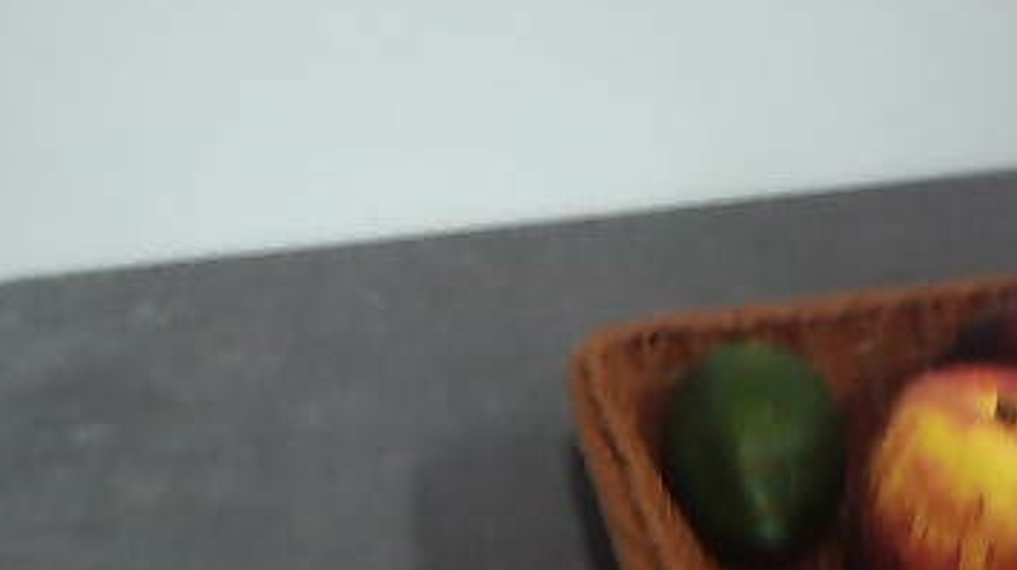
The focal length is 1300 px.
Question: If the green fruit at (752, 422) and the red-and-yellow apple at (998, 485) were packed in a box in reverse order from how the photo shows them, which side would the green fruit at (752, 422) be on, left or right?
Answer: right

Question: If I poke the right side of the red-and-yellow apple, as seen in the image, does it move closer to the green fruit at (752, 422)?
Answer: yes

